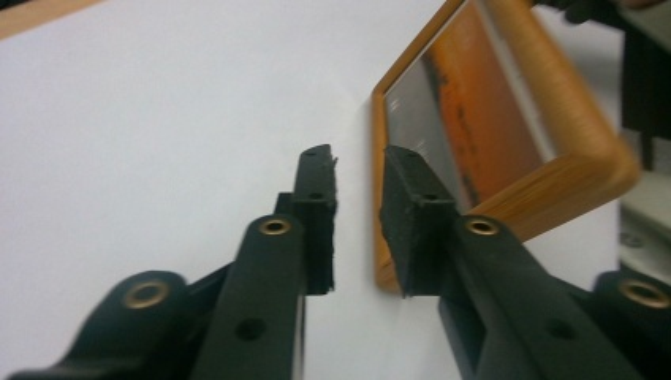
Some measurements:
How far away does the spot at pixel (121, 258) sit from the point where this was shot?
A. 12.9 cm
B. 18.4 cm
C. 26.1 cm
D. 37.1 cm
B
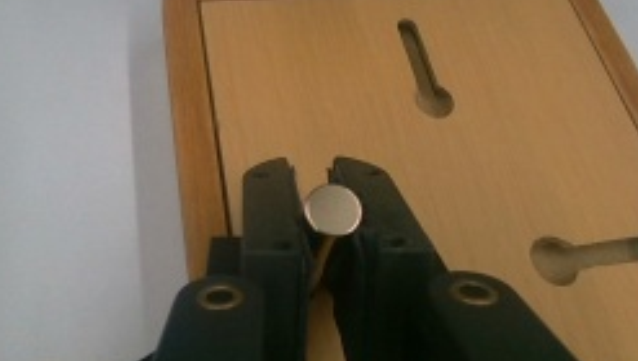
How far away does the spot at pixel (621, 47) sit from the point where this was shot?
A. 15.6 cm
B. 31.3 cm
A
